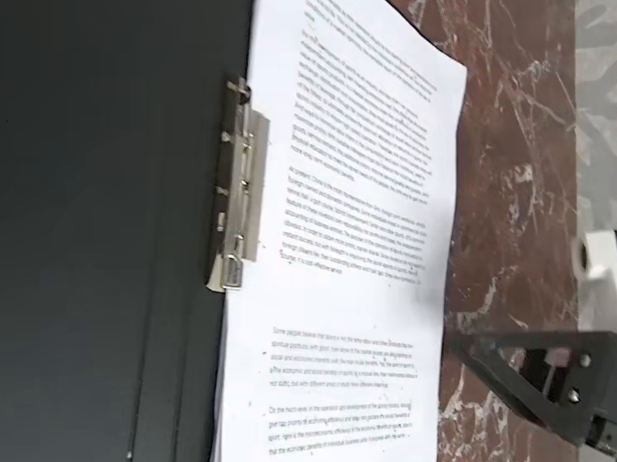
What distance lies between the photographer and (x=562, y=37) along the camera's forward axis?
2.265 ft

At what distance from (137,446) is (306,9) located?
0.234m

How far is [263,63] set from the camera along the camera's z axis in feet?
0.972

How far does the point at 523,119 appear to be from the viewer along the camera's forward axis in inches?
22.93

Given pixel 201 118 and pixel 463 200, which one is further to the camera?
pixel 463 200

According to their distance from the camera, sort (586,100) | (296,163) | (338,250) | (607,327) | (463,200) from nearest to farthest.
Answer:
(296,163)
(338,250)
(607,327)
(463,200)
(586,100)

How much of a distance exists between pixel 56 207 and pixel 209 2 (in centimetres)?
12.0

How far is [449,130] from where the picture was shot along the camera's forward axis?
44.4 cm

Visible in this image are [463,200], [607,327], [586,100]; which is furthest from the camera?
[586,100]

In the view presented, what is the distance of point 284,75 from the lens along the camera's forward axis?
12.11 inches

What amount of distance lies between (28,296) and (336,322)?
0.176 metres

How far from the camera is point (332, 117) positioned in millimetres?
337

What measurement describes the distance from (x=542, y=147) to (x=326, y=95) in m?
0.384

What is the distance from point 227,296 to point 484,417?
1.068ft

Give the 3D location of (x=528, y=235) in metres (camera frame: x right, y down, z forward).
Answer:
(0.235, 0.007, 0.583)

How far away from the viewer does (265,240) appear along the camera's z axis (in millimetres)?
287

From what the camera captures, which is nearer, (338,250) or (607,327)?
(338,250)

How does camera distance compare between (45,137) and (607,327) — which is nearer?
(45,137)

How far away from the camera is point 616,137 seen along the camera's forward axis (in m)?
0.738

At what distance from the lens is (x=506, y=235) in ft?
1.772

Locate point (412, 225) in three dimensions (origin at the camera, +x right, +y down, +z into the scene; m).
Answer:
(0.075, -0.002, 0.396)

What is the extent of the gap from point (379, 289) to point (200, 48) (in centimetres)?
17.8

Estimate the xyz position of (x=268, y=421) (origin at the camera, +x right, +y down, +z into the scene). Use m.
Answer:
(-0.020, 0.092, 0.278)
